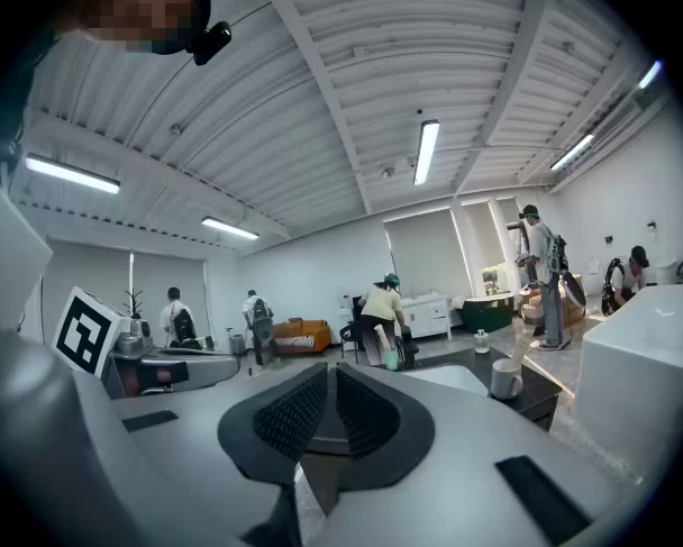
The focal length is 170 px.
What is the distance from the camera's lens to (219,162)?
1536mm

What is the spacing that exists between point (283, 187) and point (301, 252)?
5.722 feet

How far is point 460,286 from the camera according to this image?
3142 millimetres

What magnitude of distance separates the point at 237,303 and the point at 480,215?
629.3cm

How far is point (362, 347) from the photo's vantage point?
3.03 metres

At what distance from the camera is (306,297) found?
3.76m

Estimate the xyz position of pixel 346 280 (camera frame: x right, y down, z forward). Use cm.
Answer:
(10.8, 14.4, 360.2)

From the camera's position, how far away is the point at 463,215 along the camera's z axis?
3.16 metres

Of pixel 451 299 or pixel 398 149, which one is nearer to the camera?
pixel 398 149

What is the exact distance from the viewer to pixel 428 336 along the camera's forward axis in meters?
2.97

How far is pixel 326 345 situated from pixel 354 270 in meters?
1.67

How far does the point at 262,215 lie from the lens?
2909 mm

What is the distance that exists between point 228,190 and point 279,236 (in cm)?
191.3

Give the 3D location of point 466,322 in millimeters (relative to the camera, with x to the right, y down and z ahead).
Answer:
(2226, 859, 2580)

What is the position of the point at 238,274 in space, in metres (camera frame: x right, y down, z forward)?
(-2.842, 0.020, 4.256)

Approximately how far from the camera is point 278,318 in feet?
12.70

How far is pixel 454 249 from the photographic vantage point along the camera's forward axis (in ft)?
10.64

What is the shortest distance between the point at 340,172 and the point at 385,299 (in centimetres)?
190.0

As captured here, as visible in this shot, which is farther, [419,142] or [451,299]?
[451,299]

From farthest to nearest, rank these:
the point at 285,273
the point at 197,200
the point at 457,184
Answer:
the point at 285,273
the point at 457,184
the point at 197,200

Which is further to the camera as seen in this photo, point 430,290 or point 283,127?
point 430,290

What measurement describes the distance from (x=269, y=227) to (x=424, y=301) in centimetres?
315.9

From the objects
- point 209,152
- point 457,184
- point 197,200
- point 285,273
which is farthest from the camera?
point 285,273
